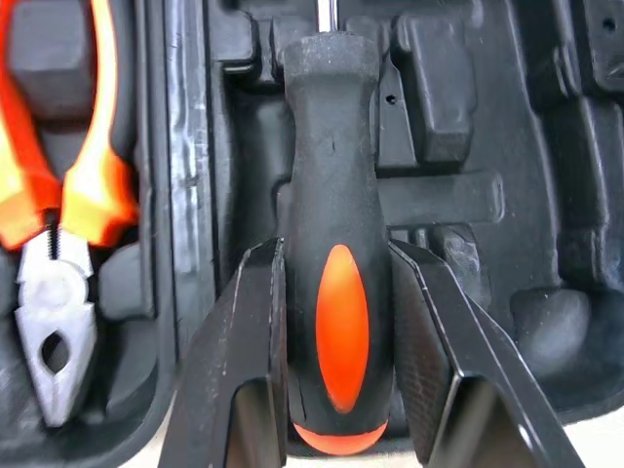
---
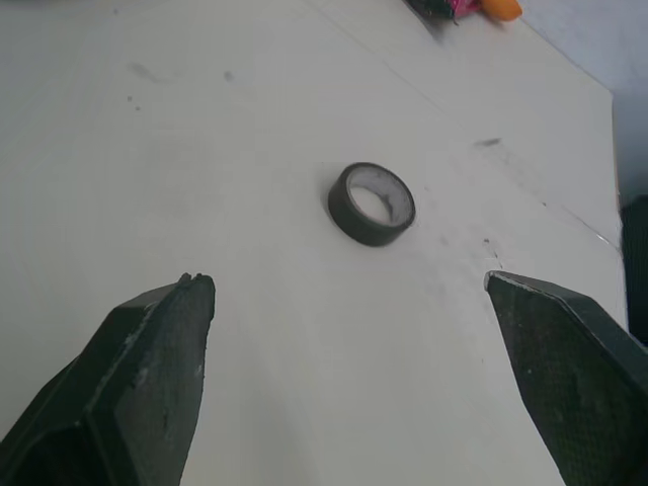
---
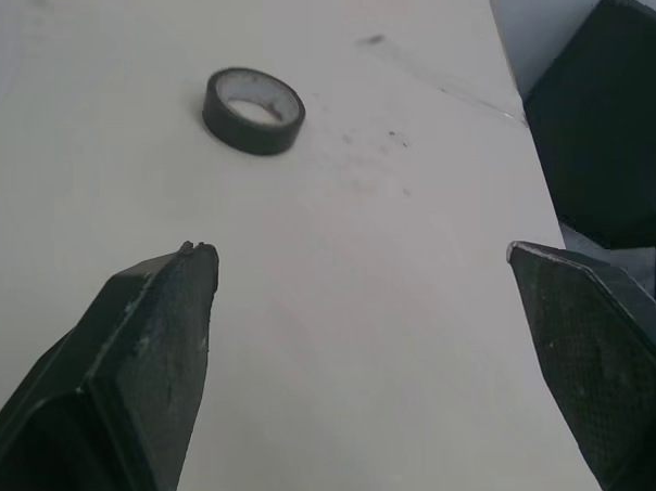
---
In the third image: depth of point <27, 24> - 22.3 cm
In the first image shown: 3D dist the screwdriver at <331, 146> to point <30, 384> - 10.5 cm
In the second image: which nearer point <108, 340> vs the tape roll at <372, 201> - point <108, 340>
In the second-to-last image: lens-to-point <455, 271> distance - 24.4 cm
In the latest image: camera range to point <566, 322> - 7.6 cm
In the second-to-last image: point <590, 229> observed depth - 35.3 cm
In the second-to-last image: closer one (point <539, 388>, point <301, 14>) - point <539, 388>
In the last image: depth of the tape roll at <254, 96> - 24.4 cm
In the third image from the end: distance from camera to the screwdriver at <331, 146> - 8.5 cm
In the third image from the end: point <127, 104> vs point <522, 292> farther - point <522, 292>
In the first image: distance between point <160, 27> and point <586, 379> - 16.7 cm
